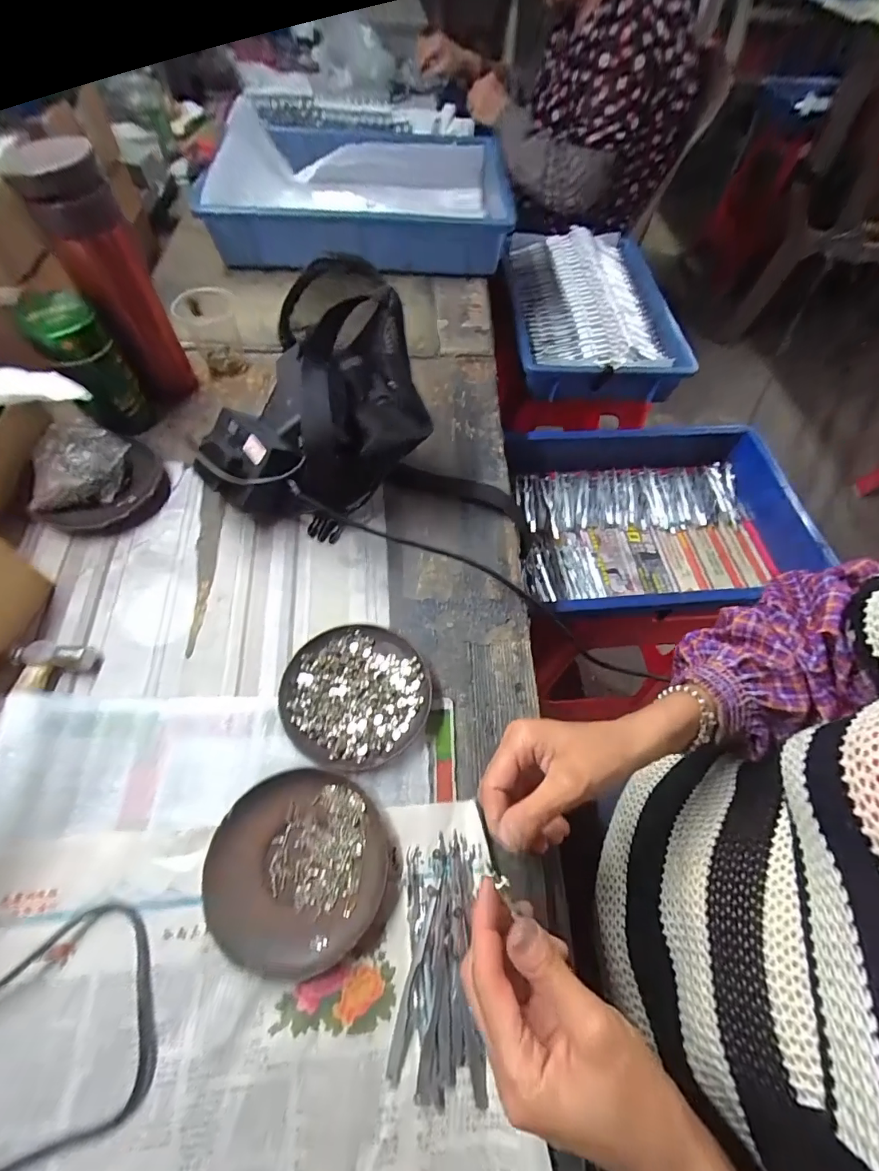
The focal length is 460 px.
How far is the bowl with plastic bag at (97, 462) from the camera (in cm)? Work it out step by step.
Edge pixels: (33, 479), (170, 479)
Actual size: about 13.3 cm
Size in pixels = 170 - 33 = 137 px
Distance = focal length * actual size / size in pixels = 460 * 13.3 / 137 = 44.7 cm
